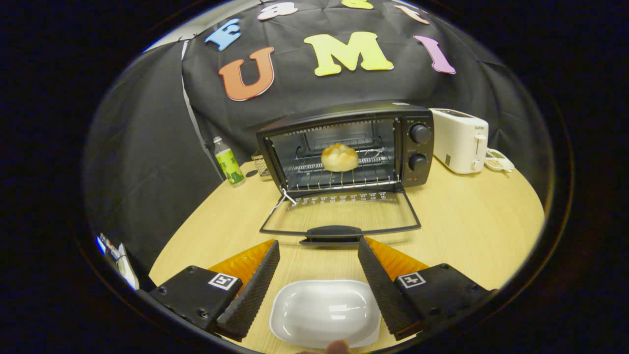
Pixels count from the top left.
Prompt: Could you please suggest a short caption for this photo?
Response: Gripper facing an open toaster oven

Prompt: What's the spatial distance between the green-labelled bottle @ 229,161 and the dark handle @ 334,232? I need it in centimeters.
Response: 41.4 centimeters

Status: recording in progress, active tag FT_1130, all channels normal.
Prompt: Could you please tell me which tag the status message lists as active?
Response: FT_1130

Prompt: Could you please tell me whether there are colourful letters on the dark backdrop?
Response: Yes, there are.

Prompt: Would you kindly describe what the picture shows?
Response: A two-jawed gripper reaches over a white dish on a pale wooden table, facing an open black toaster oven with a round, bread-like item inside.

